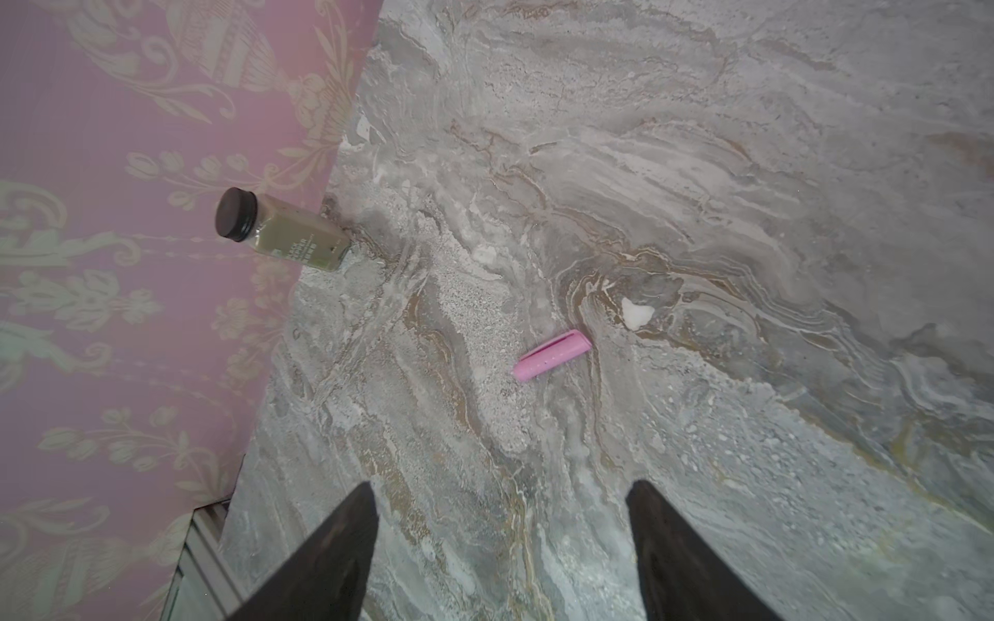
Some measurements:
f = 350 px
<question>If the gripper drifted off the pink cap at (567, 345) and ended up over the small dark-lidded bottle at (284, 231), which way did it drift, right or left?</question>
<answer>left</answer>
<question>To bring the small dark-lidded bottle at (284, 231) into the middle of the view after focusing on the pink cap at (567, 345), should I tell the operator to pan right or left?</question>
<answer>left</answer>
